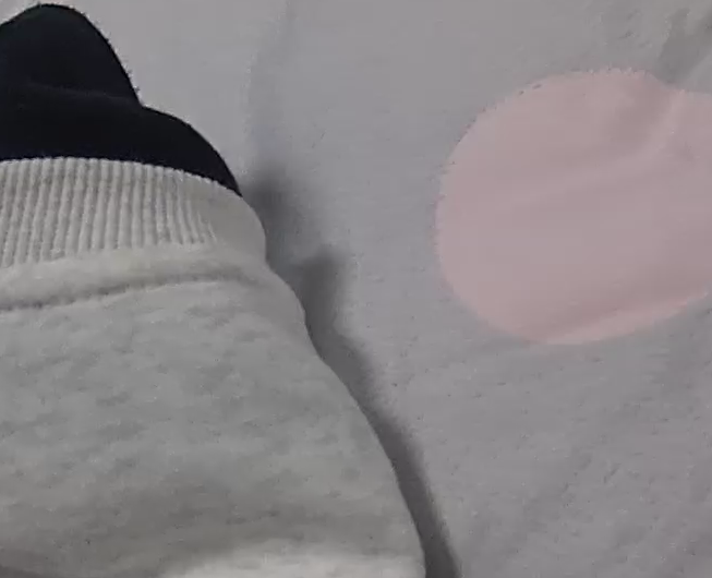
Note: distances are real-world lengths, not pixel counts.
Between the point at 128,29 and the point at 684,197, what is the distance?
0.204 m

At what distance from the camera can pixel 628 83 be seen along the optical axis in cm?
16.5

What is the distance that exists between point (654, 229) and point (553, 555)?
0.063 meters

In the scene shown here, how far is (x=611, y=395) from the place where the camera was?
0.135 meters

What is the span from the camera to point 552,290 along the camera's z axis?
0.493 feet

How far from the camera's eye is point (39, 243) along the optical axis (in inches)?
4.71

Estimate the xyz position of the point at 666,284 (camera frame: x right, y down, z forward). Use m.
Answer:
(0.057, -0.003, 0.140)

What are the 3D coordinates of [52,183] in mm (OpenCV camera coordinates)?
(-48, -18, 124)

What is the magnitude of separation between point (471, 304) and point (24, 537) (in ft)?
0.304

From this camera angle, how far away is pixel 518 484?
13.5 cm

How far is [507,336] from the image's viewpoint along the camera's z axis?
15.0 centimetres

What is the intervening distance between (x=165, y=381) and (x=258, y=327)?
17 millimetres

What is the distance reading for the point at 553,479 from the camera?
13.3cm

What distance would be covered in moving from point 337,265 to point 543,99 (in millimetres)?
59

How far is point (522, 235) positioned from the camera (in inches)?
6.26

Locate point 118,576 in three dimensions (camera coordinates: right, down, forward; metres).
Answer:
(-0.035, 0.043, 0.112)

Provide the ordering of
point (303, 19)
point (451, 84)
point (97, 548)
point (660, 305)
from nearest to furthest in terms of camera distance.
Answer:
point (97, 548)
point (660, 305)
point (451, 84)
point (303, 19)

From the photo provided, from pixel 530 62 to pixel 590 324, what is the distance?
68 millimetres

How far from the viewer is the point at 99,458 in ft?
0.370

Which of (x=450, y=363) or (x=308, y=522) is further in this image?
(x=450, y=363)

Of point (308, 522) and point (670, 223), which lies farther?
point (670, 223)

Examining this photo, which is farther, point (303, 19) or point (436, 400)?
point (303, 19)

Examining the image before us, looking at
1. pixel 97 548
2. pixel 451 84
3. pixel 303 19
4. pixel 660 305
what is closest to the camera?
pixel 97 548
